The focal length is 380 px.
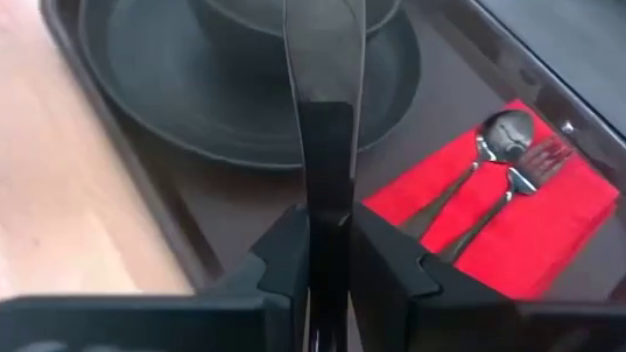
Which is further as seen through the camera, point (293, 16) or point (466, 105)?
point (466, 105)

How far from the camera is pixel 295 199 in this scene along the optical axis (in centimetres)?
25.7

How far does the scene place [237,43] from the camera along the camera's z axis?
231 mm

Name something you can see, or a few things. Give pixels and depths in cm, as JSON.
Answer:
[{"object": "thin dark knife", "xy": [324, 60], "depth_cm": 7.9}]

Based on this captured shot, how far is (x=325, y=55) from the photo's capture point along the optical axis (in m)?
0.079

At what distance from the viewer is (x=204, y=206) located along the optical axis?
0.236 meters

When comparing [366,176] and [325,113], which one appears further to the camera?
[366,176]

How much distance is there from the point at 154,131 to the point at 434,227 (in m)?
0.193

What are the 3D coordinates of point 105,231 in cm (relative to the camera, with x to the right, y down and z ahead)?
(-12.2, 3.3, 21.7)

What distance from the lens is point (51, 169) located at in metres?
0.225

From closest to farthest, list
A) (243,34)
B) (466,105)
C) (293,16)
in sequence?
(293,16) → (243,34) → (466,105)

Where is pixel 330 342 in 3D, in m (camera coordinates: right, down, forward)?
(0.004, 0.041, 0.094)

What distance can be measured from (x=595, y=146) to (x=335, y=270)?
1.182ft

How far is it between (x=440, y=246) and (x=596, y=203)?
0.492 feet

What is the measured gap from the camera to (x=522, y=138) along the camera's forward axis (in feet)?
1.053

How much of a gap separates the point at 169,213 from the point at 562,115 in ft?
1.158

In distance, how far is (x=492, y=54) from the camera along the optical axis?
15.06 inches

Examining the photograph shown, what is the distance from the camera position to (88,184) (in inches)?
8.92
